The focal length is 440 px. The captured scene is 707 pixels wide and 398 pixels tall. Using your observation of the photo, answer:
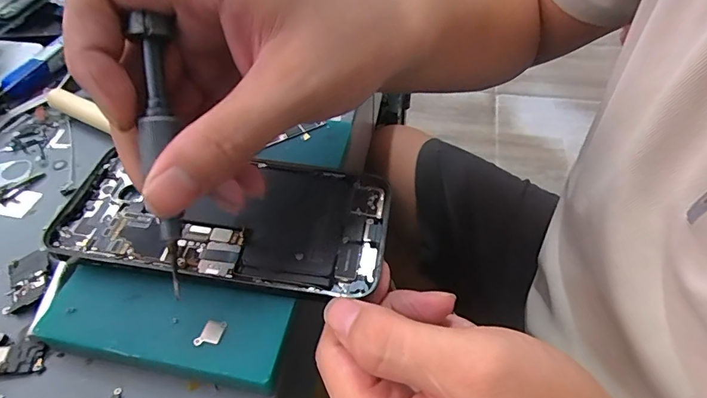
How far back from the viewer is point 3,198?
26.5 cm

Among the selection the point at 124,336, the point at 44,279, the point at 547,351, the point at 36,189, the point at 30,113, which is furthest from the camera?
the point at 30,113

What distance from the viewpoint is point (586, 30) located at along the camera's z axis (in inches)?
14.19

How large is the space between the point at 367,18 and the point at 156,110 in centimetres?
9.2

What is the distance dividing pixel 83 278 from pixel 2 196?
11.1cm

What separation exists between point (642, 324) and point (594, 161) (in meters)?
0.114

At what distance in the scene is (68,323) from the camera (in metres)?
0.191

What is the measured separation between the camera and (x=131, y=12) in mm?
155

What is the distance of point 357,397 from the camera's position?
0.540 ft

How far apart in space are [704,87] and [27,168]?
0.381m

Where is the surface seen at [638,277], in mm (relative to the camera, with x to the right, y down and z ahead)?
(149, 41, 230)

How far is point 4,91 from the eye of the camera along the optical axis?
0.319 meters

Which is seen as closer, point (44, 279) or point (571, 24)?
point (44, 279)

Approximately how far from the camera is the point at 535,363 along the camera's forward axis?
0.149 metres

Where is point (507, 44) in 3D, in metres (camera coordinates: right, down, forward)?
(0.118, -0.118, 0.338)

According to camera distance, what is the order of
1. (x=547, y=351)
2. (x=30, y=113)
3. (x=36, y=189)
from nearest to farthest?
(x=547, y=351) < (x=36, y=189) < (x=30, y=113)

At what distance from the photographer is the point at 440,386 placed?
0.479ft

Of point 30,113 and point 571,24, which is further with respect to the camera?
point 571,24

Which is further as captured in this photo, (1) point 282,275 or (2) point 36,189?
(2) point 36,189

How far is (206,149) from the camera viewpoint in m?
0.155

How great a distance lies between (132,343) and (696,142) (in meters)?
0.273

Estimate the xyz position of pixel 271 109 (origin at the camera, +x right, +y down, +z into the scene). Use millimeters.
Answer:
(-30, -33, 161)

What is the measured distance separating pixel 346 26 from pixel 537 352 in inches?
5.57
